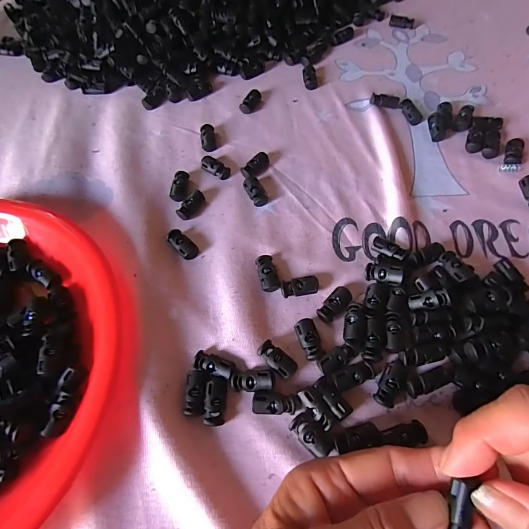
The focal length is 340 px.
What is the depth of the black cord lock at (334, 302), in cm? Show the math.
Opposite edges: (348, 289), (321, 320)
Real span ≈ 3.0 cm
Span in the image = √((348 − 321)² + (320 − 289)²) = 41 px
Distance = focal length × real span / span in the image = 340 × 3.0 / 41 = 24.9 cm
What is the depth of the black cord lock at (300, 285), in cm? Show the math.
Opposite edges: (281, 290), (319, 283)
Real span ≈ 2.9 cm
Span in the image = √((319 − 281)² + (290 − 283)²) = 39 px
Distance = focal length × real span / span in the image = 340 × 2.9 / 39 = 25.3 cm
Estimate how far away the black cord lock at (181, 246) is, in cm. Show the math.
Opposite edges: (169, 231), (195, 257)
Real span ≈ 3.0 cm
Span in the image = √((195 − 169)² + (257 − 231)²) = 37 px
Distance = focal length × real span / span in the image = 340 × 3.0 / 37 = 27.6 cm
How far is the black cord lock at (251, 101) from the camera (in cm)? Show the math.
Opposite edges: (260, 91), (242, 113)
Real span ≈ 2.8 cm
Span in the image = √((260 − 242)² + (113 − 91)²) = 28 px
Distance = focal length × real span / span in the image = 340 × 2.8 / 28 = 34.0 cm
